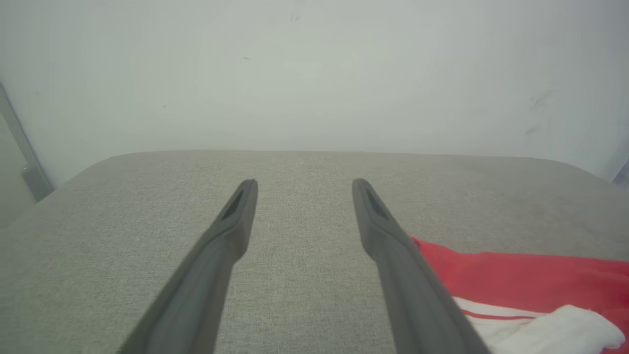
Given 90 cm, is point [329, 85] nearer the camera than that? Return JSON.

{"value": true}

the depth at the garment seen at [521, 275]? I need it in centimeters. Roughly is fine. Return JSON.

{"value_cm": 24}

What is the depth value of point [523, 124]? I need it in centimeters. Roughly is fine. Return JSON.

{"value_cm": 71}

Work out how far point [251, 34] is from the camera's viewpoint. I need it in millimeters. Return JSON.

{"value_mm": 552}

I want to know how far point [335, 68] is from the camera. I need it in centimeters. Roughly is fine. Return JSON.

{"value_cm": 60}

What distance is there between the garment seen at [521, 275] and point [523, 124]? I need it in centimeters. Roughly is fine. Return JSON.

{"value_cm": 67}

